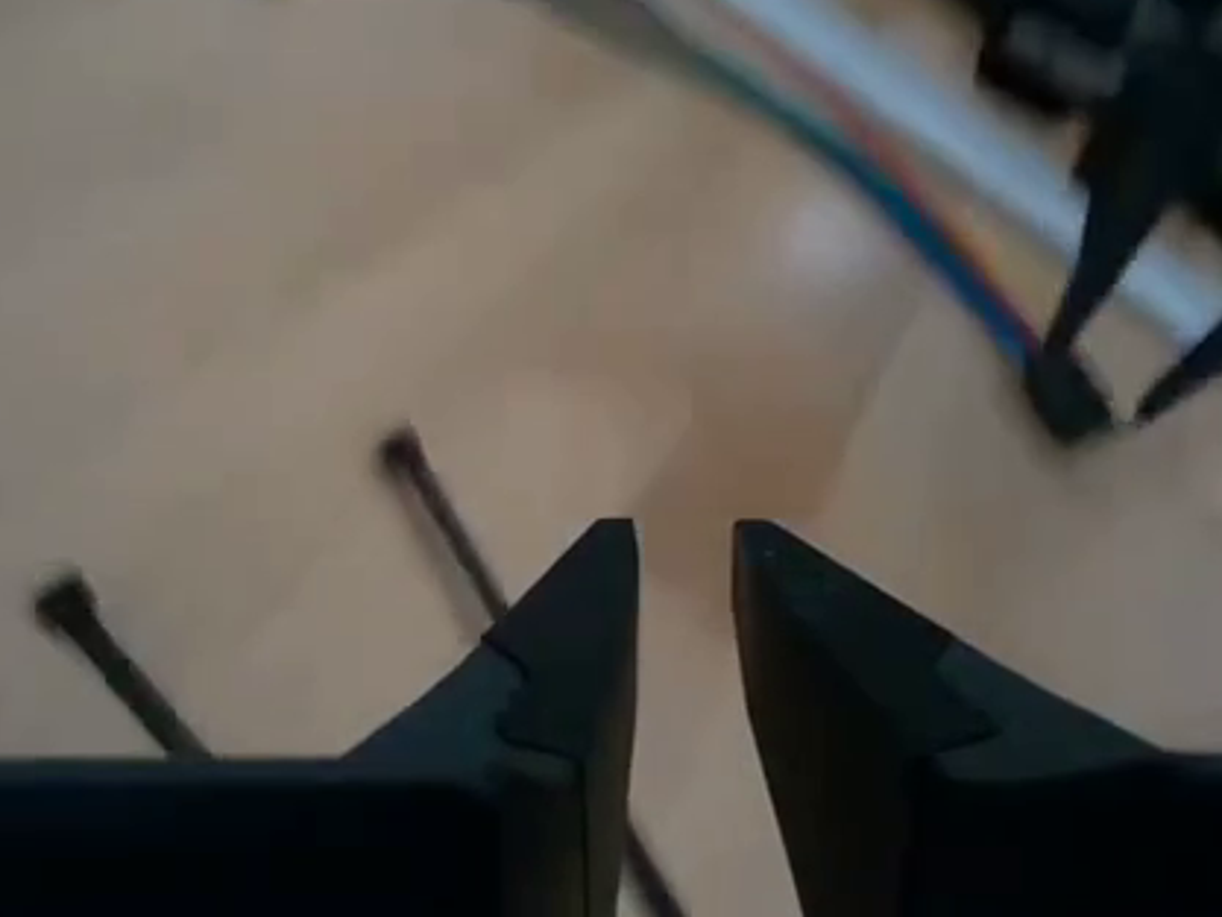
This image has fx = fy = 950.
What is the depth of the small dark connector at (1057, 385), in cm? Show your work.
True size ≈ 3.7 cm
Opposite edges: (1037, 353), (1089, 435)
Size in pixels = √((1089 - 1037)² + (435 - 353)²) = 97 px
Depth = focal length · true size / size in pixels = 950 · 3.7 / 97 = 36.2 cm
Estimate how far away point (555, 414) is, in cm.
23.6
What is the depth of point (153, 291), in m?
0.196
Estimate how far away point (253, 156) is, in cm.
22.9
